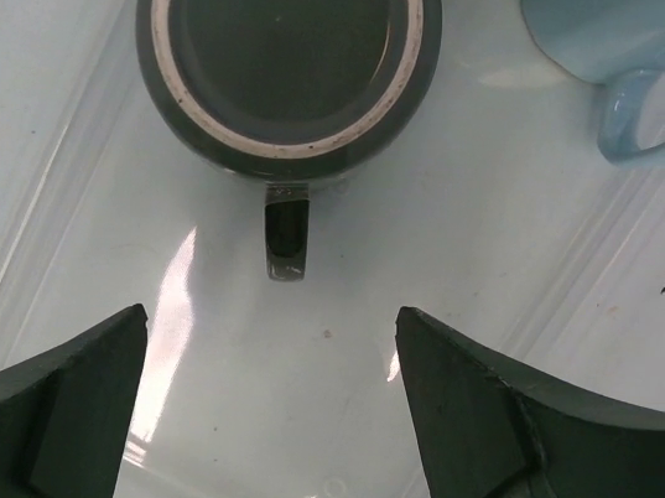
Query: If image x increased to the left instead, would the x of the black mug at pixel 286,68 minus the x of the light blue mug at pixel 595,13 be negative or positive?
Result: Positive
Query: Packing a shelf left to right in the order shown in the photo, does the handle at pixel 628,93 go in before or after the black mug at pixel 286,68?
Result: After
Query: With only the camera's flash lighting them and equally reflective surfaces, which should I tell someone will look brighter, the handle or the black mug at pixel 286,68?
Result: The black mug
Query: If this picture were rotated 90 degrees clockwise, which of the light blue mug at pixel 595,13 or the handle would be further left?
Result: The handle
Query: Sorting objects by depth in ascending order, with depth measured from the camera, which comes first, the black mug at pixel 286,68 or the handle?
Result: The black mug
